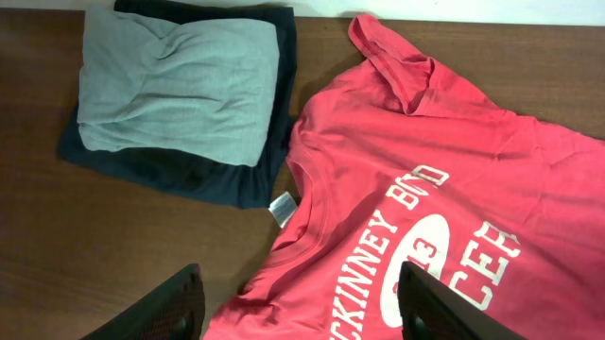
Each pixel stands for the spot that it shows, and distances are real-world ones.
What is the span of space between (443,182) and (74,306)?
505 mm

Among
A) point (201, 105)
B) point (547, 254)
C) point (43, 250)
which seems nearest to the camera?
point (201, 105)

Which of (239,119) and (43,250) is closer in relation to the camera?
(239,119)

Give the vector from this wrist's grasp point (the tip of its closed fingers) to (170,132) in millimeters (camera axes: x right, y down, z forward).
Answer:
(-143, -75, 237)

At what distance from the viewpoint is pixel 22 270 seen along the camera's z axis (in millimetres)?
407

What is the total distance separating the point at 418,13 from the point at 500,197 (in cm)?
26.3

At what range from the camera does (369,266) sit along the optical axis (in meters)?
0.378

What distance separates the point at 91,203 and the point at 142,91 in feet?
0.631

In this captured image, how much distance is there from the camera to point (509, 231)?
1.239 feet

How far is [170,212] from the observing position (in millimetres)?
406

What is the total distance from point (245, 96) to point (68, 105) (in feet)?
0.958

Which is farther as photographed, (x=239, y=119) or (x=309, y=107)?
(x=309, y=107)

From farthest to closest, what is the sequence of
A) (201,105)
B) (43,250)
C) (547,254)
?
(43,250) → (547,254) → (201,105)

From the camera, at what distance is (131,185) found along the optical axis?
0.414 metres

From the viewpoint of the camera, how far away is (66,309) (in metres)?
0.397

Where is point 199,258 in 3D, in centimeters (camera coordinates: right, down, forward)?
(-13.3, 11.3, 39.6)

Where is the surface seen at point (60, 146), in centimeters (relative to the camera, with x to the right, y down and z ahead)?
(-30.0, -3.0, 37.7)

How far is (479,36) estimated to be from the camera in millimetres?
414

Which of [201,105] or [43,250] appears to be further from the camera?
[43,250]

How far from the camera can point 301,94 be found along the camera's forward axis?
1.371ft

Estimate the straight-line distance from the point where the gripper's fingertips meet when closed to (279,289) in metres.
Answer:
0.310

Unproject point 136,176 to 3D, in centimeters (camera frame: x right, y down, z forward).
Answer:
(-20.7, 0.7, 38.0)

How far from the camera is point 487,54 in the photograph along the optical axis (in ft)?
1.347

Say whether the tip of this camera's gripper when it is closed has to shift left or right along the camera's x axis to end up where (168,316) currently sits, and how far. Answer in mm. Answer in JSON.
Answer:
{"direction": "left", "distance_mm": 31}

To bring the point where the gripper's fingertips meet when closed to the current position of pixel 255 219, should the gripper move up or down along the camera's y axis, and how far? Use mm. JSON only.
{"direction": "down", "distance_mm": 30}

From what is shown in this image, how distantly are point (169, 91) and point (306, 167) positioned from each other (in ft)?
0.583

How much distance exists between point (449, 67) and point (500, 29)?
8.9 centimetres
